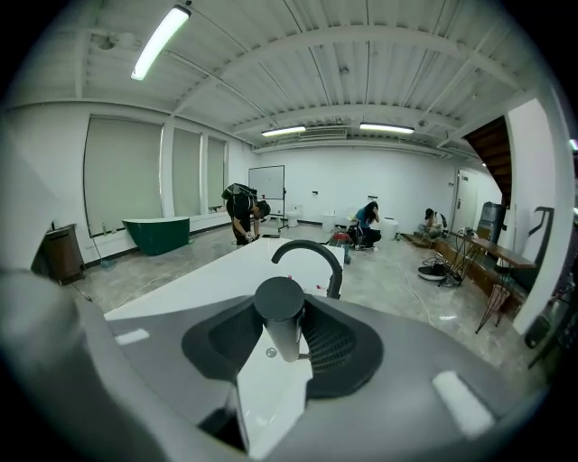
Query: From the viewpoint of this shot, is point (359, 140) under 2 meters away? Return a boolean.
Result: False
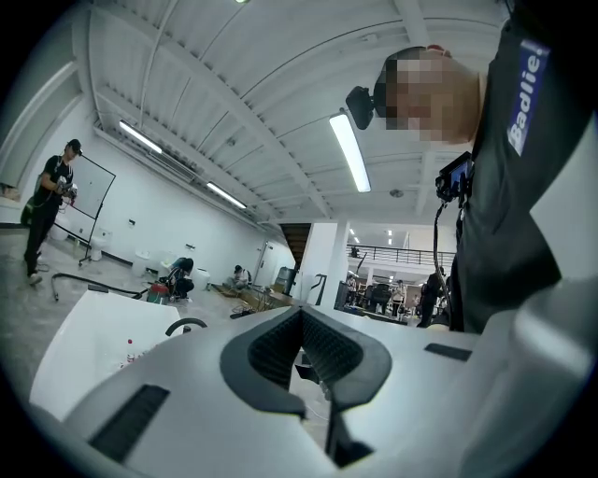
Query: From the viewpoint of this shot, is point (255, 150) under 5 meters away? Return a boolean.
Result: True
